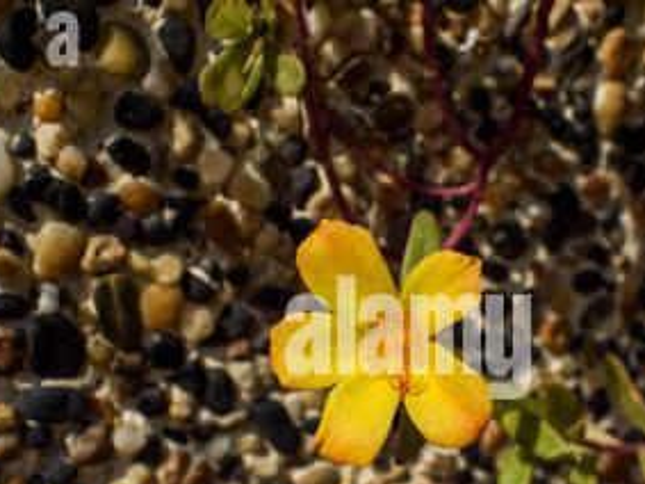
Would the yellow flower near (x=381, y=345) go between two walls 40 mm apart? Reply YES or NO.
YES
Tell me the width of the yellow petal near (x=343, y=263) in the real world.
About 13 mm
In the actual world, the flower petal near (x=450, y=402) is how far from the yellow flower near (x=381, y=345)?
About 12 mm
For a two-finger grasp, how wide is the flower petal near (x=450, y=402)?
About 12 mm
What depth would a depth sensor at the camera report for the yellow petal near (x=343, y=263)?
About 248 mm
